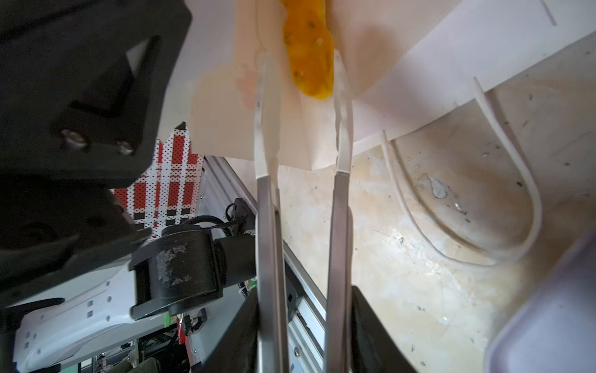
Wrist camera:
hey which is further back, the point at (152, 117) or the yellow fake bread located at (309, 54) The yellow fake bread located at (309, 54) is deeper.
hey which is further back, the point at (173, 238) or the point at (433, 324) The point at (173, 238) is deeper.
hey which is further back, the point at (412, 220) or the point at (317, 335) The point at (317, 335) is deeper.
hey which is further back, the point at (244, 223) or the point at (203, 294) The point at (244, 223) is deeper.
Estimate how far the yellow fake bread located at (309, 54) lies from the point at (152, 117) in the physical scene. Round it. Best guess: 5 inches.
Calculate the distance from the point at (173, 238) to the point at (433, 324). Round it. Somewhere around 10 inches.
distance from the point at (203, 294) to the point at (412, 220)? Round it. They're about 9 inches apart.
